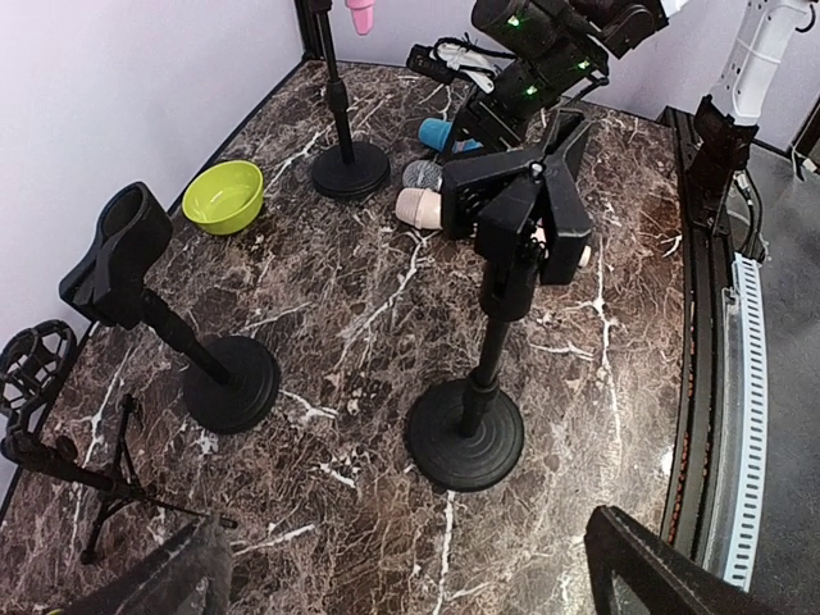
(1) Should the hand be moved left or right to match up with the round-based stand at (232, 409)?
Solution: Left, I think.
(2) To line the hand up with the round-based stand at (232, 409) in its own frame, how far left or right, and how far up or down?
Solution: Go 17.1 centimeters to the left and 17.2 centimeters down.
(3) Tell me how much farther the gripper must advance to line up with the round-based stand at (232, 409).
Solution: 27.3 centimeters along the approach axis.
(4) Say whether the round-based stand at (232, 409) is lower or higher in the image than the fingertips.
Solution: The round-based stand at (232, 409) is higher in the image.
